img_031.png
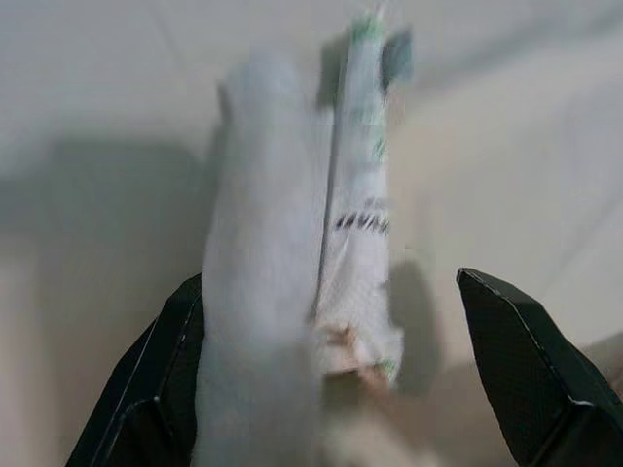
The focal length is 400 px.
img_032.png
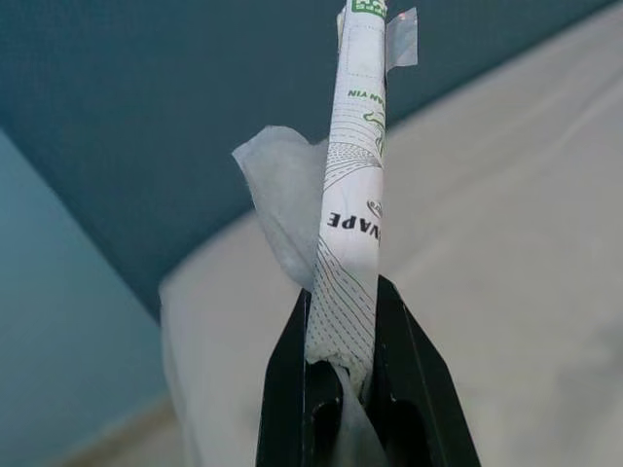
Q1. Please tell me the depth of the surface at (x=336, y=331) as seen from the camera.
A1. Somewhere near 2.8 inches.

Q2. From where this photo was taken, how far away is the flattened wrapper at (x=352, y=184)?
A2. 3.7 inches.

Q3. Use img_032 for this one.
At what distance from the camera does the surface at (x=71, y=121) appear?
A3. Depth: 13.7 inches.

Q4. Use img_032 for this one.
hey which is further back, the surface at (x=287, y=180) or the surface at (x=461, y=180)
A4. The surface at (x=461, y=180) lies farther out.

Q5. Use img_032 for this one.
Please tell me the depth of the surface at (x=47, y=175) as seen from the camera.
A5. About 14.3 inches from the camera.

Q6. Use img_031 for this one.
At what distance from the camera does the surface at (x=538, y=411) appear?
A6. Maybe 2.8 inches.

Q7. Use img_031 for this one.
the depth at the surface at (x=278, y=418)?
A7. Around 2.8 inches.

